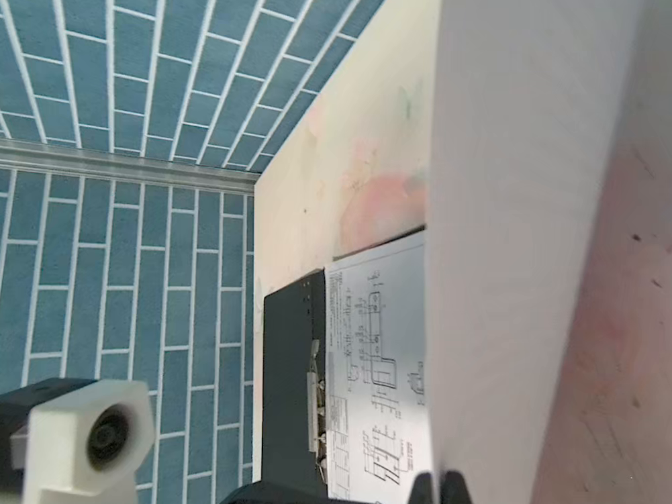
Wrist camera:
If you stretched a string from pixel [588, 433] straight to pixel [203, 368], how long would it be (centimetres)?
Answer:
Around 71.6 centimetres.
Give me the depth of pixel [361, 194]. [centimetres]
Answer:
About 43.7 centimetres.
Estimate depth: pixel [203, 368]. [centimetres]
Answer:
82.2 centimetres, roughly.
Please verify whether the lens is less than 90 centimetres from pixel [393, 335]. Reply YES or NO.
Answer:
YES
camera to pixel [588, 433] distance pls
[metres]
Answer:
Depth: 0.191 metres.
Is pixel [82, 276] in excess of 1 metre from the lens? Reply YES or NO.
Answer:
NO
